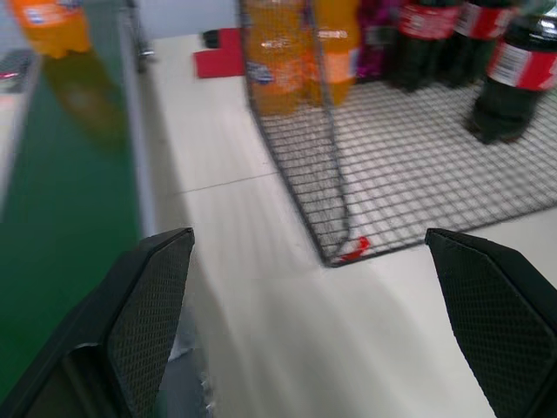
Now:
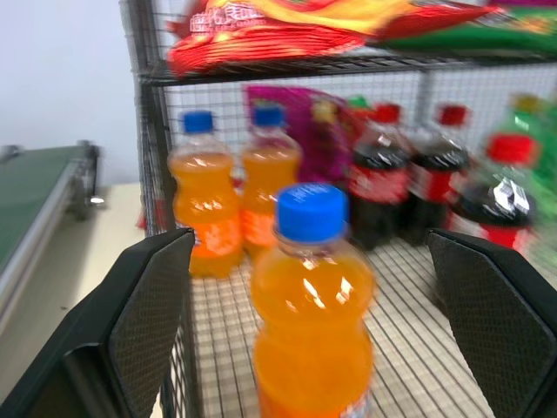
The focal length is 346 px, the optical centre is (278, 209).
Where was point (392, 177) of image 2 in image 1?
[444, 14]
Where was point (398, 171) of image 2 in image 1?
[450, 9]
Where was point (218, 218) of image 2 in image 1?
[287, 55]
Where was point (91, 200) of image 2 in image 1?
[143, 52]
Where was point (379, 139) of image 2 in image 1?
out of view
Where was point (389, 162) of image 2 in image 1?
[443, 0]
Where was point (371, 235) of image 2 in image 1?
[415, 75]
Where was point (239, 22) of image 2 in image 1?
out of view
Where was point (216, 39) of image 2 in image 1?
out of view
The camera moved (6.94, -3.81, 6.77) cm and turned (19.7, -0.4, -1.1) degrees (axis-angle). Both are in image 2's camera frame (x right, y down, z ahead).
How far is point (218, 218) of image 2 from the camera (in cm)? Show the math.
Same point in image 1: (287, 55)
Lens distortion: small
Without the rotation = (287, 55) rotated by (-19.7, 0.4, 1.1) degrees = (290, 183)
Disparity in x = 290 - 218 = 72 px
Pixels from centre = 290 - 278 = 12 px
Depth = (focal length · move right - pixels from centre · move ahead) / disparity = (346 · 6.94 - 12 · 6.77) / 72 = (2401.24 - 81.24) / 72 = 2320 / 72 = 32.2 cm
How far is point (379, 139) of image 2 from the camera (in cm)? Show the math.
Same point in image 1: out of view, so can't triangulate
Depth by eye ≈ 34.4 cm
